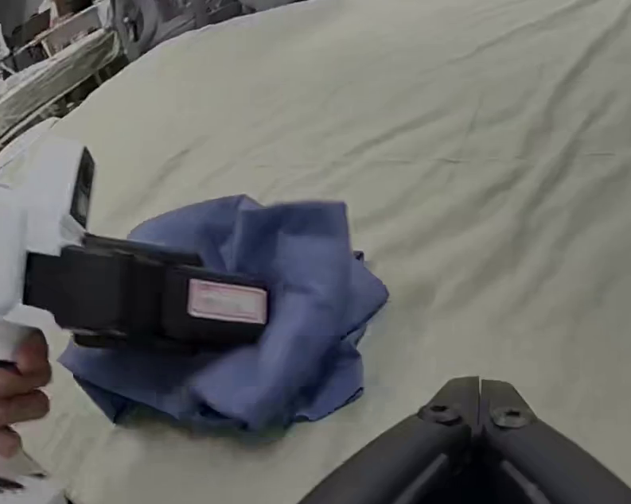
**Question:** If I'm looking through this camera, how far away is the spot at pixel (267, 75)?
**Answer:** 70.2 cm

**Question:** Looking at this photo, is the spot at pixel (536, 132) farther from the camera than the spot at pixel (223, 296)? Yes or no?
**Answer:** Yes

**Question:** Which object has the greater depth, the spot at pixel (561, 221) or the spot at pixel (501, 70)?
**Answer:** The spot at pixel (501, 70)

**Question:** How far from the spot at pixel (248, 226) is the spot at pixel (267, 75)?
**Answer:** 51.6 cm

